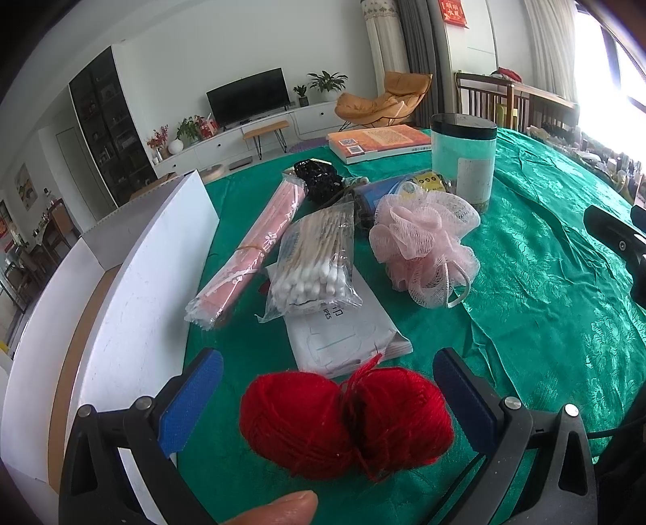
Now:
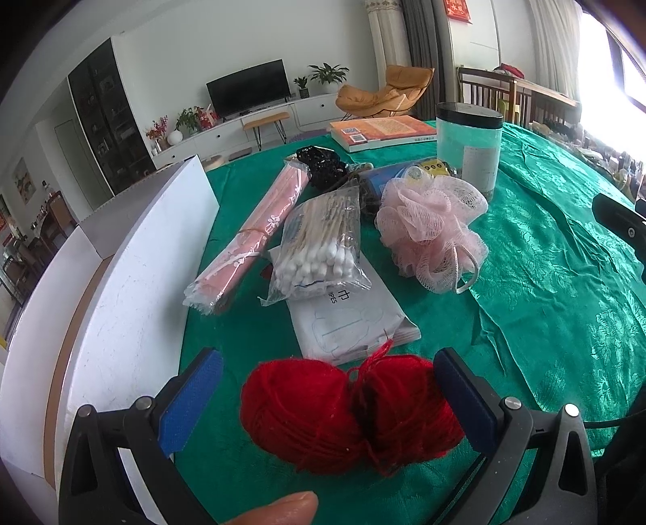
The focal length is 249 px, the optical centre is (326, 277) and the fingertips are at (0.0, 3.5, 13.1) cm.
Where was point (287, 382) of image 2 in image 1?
[283, 393]
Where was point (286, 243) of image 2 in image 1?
[283, 260]
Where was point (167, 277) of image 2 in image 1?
[169, 294]
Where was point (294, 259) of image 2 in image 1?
[289, 278]
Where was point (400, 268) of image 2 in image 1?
[393, 282]
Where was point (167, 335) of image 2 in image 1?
[170, 349]
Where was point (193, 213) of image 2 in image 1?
[193, 229]
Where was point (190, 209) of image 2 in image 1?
[190, 225]
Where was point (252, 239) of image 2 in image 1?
[250, 256]
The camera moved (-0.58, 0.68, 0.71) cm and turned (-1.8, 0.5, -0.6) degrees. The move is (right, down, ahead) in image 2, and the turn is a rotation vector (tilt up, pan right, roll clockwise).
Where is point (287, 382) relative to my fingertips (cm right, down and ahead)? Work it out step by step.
Same point in image 1: (283, 393)
Lens distortion: small
Without the rotation = (283, 393) rotated by (1.8, -0.5, 0.6) degrees = (280, 383)
Disparity in x = 280 - 287 = -7 px, too small to triangulate
Depth ~ 10.4 cm
Right of the camera ~ -1.7 cm
Down from the camera ~ 4.7 cm
From the fingertips = (right, down, depth) - fingertips = (-1.7, 4.7, 10.4) - (0.0, 3.5, 13.1) = (-1.7, 1.2, -2.7) cm
Would closing now pinch that exact spot? maybe
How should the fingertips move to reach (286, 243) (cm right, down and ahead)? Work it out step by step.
Same point in image 1: (283, 260)
Lens distortion: small
Without the rotation = (283, 260) rotated by (1.8, -0.5, 0.6) degrees = (281, 252)
Disparity in y = 252 - 243 = 9 px, too small to triangulate
Depth ~ 17.7 cm
Right of the camera = (x - centre x) * depth / focal length = (286 - 326) * 17.7 / 249 = -2.8 cm
Down from the camera = (y - centre y) * depth / focal length = (243 - 277) * 17.7 / 249 = -2.4 cm
From the fingertips = (right, down, depth) - fingertips = (-2.8, -2.4, 17.7) - (0.0, 3.5, 13.1) = (-2.8, -5.9, 4.6) cm
Would closing now pinch that exact spot? no
